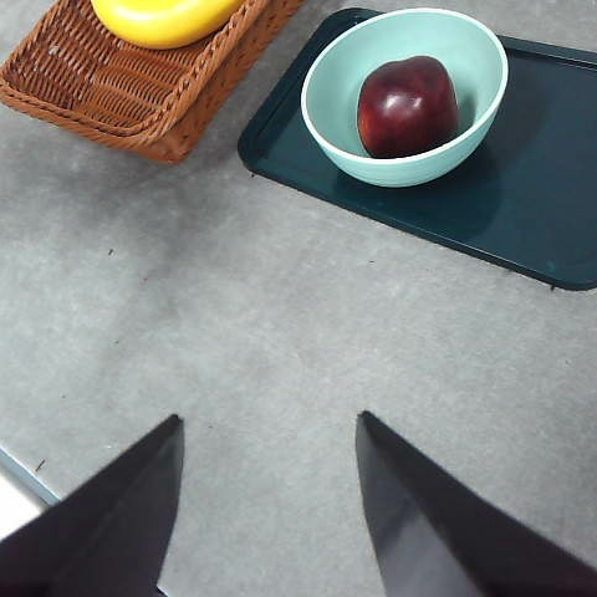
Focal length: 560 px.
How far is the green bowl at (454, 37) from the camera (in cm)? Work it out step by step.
Actual size ≈ 11.7 cm
Edge pixels: (326, 154), (490, 31)
Size in pixels = √((490 - 326)² + (154 - 31)²) = 205 px
Depth = focal length · actual size / size in pixels = 560 · 11.7 / 205 = 32.0 cm
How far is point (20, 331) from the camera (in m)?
0.418
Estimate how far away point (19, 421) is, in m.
0.383
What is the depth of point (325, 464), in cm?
31.1
